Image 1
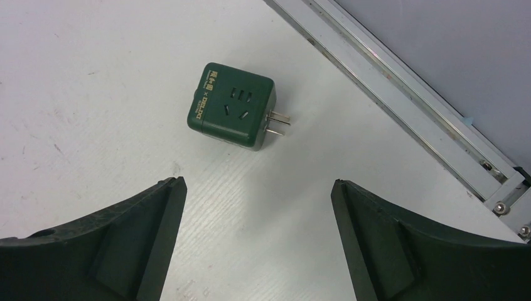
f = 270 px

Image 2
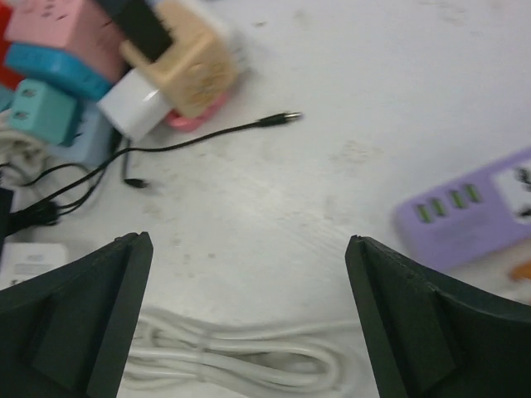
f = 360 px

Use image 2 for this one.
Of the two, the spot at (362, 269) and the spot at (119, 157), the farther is the spot at (119, 157).
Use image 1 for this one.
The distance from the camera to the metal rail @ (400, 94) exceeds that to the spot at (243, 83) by 64 millimeters.
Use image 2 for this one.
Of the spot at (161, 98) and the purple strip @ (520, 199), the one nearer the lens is the purple strip @ (520, 199).
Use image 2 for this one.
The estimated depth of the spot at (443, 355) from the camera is 78 millimeters.
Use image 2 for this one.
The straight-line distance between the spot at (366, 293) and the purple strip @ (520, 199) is 154 millimeters.
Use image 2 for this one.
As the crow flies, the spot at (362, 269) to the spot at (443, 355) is 57 millimeters.
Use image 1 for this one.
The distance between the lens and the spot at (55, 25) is 291 millimeters.
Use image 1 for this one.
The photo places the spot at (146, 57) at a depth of 280 millimeters.
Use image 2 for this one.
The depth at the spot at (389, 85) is 290 millimeters.
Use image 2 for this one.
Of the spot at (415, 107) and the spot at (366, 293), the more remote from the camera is the spot at (415, 107).
